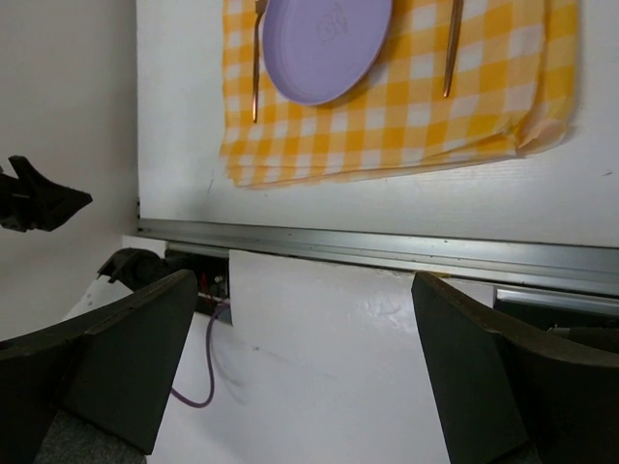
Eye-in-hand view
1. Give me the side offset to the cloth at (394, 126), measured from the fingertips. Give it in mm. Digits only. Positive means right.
+88
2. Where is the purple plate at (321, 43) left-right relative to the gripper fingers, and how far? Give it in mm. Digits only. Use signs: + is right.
+7
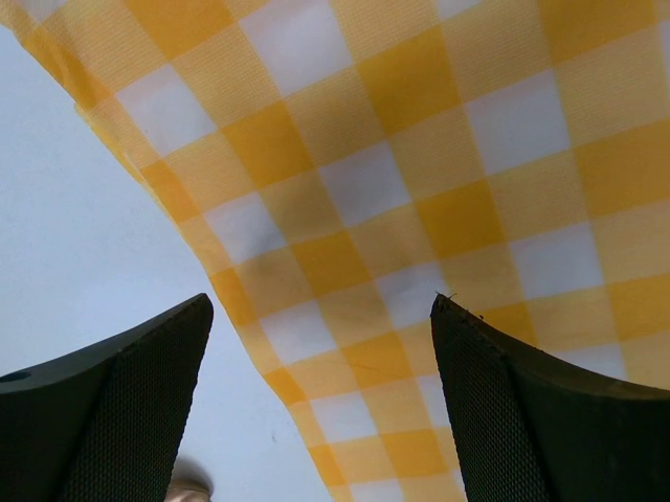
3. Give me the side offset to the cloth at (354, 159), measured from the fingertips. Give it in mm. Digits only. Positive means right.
+12
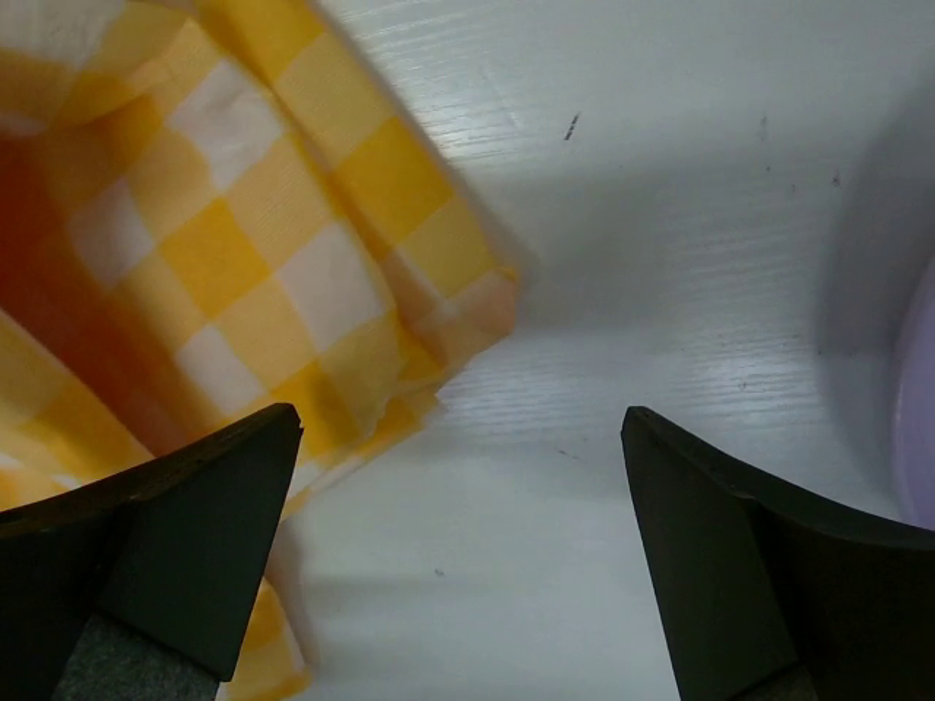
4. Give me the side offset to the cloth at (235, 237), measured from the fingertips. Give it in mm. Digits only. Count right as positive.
-62
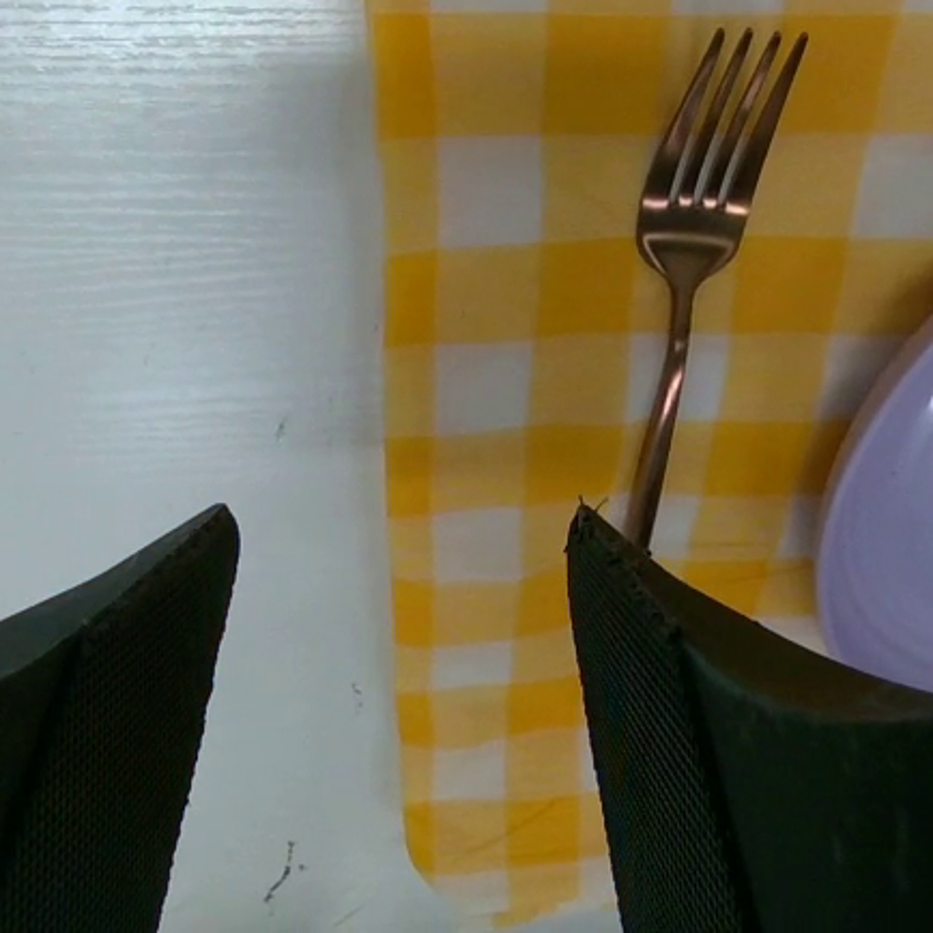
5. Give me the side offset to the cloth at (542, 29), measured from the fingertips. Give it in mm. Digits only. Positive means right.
+30
